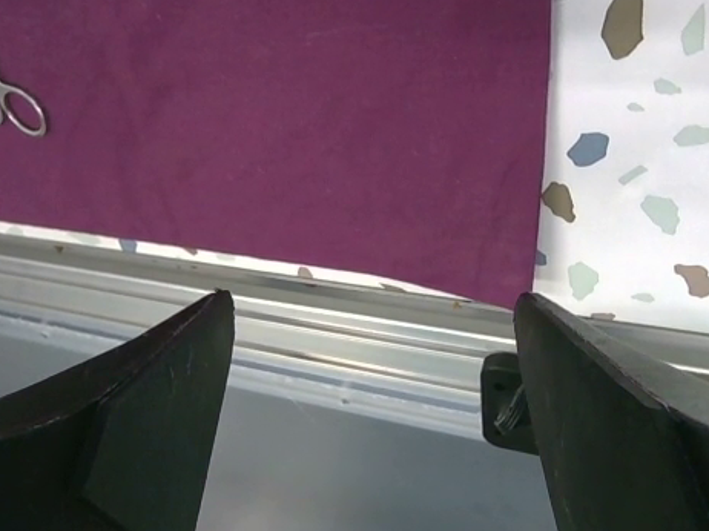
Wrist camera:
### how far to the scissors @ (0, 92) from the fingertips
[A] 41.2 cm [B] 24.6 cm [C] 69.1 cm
[B] 24.6 cm

